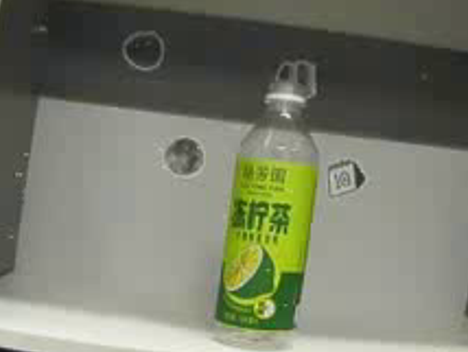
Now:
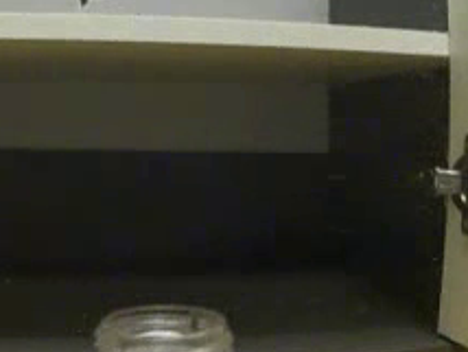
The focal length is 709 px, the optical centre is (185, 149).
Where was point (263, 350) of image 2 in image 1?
out of view
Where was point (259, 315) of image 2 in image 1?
out of view
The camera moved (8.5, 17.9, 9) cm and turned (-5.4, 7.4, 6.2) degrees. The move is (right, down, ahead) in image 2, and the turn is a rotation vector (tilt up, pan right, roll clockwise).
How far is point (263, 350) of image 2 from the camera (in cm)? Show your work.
Match in image 1: out of view, so can't triangulate
Estimated depth ≈ 39.2 cm
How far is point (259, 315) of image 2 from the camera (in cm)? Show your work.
Match in image 1: out of view, so can't triangulate
Estimated depth ≈ 46.4 cm
